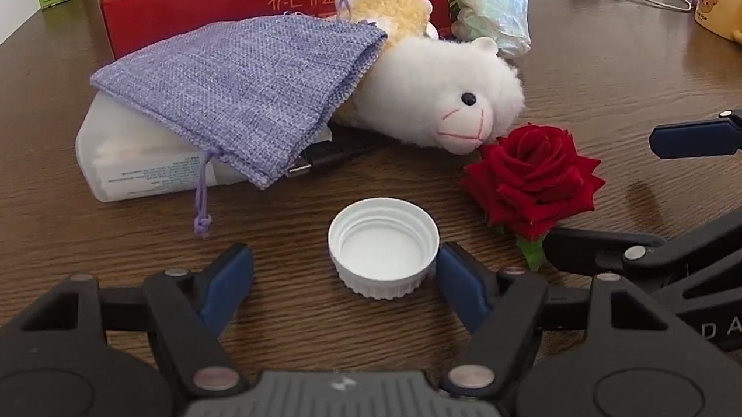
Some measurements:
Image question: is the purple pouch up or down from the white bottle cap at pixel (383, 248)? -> up
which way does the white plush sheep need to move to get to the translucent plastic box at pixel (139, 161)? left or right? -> left
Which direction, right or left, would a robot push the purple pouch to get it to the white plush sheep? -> right
